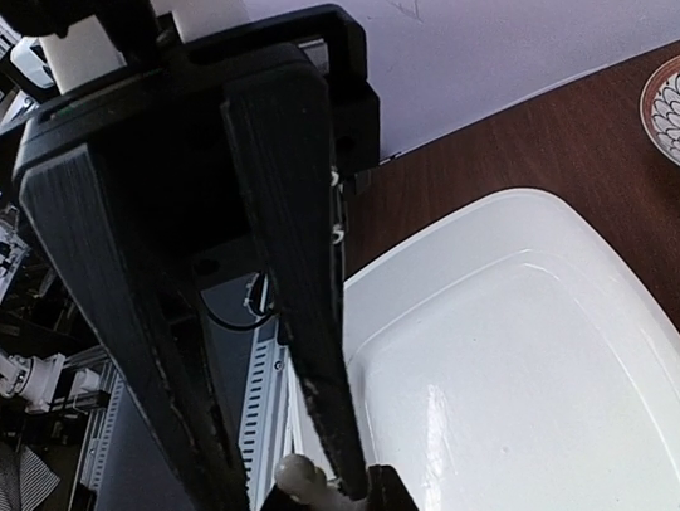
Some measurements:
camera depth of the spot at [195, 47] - 8.7 centimeters
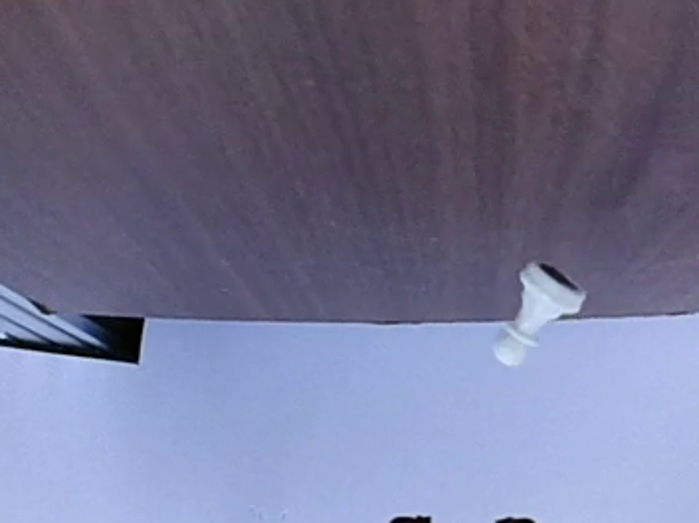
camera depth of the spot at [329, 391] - 36.3 centimeters
